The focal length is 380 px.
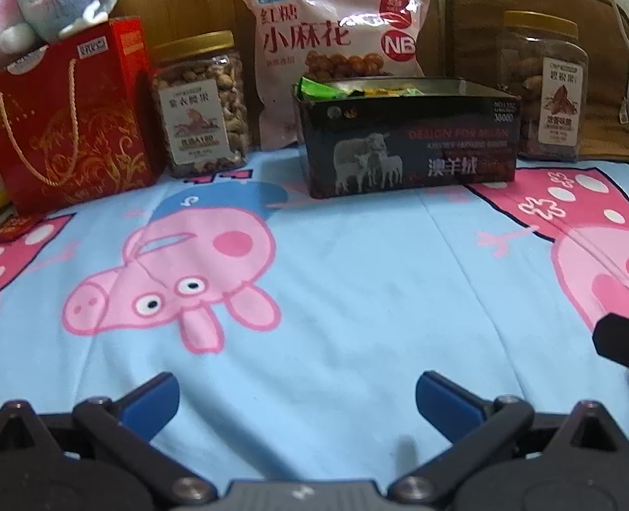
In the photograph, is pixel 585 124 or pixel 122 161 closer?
pixel 122 161

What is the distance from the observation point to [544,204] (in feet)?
0.933

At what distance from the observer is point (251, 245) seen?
0.267 metres

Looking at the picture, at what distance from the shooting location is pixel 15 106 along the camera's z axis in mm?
299

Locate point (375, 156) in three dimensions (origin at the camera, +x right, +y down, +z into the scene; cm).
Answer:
(5.0, -8.2, 30.1)

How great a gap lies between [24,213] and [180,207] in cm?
25.2

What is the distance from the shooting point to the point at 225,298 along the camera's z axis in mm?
225

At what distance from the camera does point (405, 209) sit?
292mm

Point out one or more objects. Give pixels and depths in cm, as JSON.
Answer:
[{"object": "nut jar", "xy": [202, 102], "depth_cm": 35.2}, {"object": "pink snack bag", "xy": [334, 41], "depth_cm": 37.0}, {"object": "red gift bag", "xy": [71, 117], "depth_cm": 30.8}, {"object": "black open tin box", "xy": [410, 142], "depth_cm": 29.7}]

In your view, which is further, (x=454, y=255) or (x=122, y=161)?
(x=122, y=161)

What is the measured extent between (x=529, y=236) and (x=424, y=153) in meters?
0.112

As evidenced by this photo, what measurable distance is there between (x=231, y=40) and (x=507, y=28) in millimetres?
309

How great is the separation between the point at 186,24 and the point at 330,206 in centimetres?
33.1

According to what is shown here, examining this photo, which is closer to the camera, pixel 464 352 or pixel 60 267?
pixel 464 352

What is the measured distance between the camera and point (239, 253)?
260mm

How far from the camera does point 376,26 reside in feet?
1.218

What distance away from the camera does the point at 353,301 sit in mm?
214

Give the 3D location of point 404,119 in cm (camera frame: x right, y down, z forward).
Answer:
(7.3, -11.0, 28.6)
